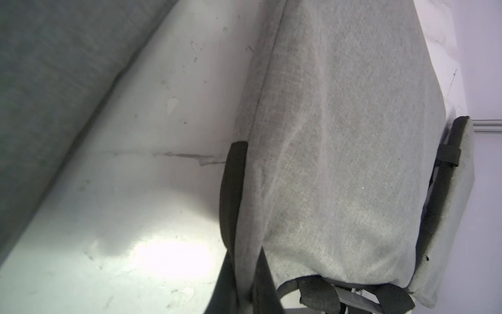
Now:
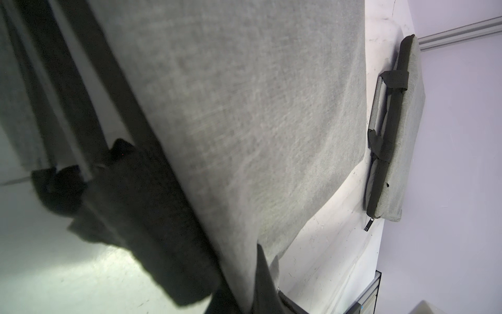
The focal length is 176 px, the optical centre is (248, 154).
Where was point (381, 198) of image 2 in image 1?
[418, 271]
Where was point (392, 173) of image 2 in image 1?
[433, 247]
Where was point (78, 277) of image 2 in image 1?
[185, 239]
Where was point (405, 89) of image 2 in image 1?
[456, 165]
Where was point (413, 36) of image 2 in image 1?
[468, 117]
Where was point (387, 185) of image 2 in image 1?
[426, 258]
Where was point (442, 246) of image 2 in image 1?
out of view
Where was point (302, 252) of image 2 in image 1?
hidden
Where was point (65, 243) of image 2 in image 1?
[188, 209]
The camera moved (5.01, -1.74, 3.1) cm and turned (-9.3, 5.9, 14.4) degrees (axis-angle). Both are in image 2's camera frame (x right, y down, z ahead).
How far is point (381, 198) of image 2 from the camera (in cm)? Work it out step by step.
In image 1: (418, 271)
Lens distortion: small, but non-square pixels can throw off triangulation
Depth ≈ 36.1 cm
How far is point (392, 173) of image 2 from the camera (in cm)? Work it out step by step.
In image 1: (433, 247)
Lens distortion: small, but non-square pixels can throw off triangulation
Depth ≈ 36.5 cm
